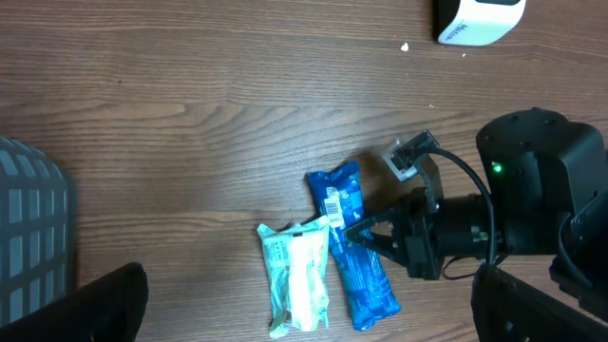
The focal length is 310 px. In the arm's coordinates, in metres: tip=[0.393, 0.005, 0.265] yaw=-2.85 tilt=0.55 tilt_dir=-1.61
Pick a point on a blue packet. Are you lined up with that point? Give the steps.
Blue packet: at (334, 185)
Spot straight below the gripper: (257, 215)
Error right in the picture ≈ 0.084 m
Error up in the picture ≈ 0.035 m
Picture right, in the arm's axes = (cos(yaw), sin(yaw)) = (cos(-2.85), sin(-2.85)) = (-0.958, -0.287)
Picture up, in the arm's axes = (-sin(yaw), cos(yaw)) = (0.287, -0.958)
Move = error right × picture right + error up × picture up = 0.084 × (-0.958, -0.287) + 0.035 × (0.287, -0.958) = (-0.070, -0.058) m
Goal = tip + move = (0.393, 0.005) + (-0.070, -0.058) = (0.323, -0.053) m
Distance to move = √((-0.070)² + (-0.058)²) = 0.091 m
Lined up (within 0.02 m)? 0.091 ≥ 0.02, so no
